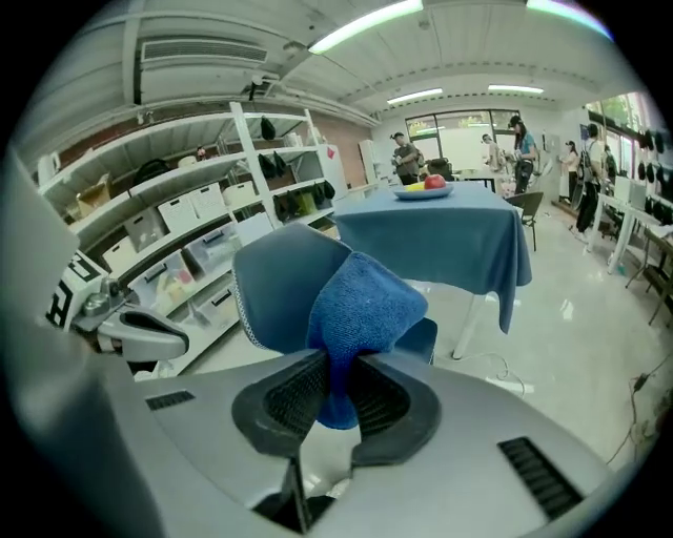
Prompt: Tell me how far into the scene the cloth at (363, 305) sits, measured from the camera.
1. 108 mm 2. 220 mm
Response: 1

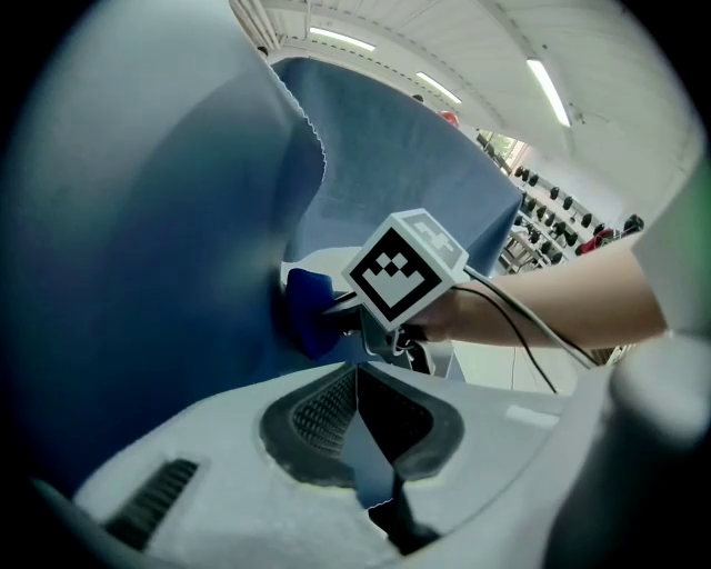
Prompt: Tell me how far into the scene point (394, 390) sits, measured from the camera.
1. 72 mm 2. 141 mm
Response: 1

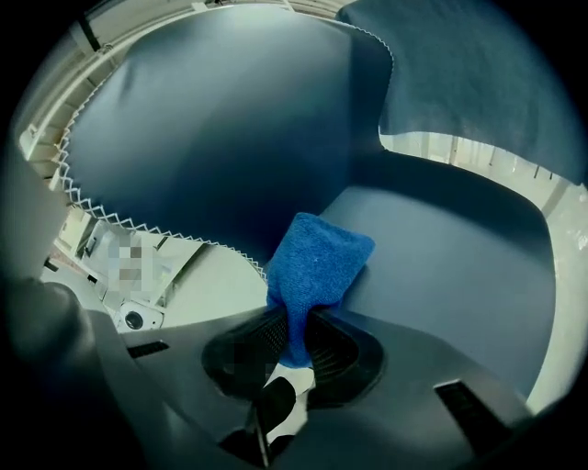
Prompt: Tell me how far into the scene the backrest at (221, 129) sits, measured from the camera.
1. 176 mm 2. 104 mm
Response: 2

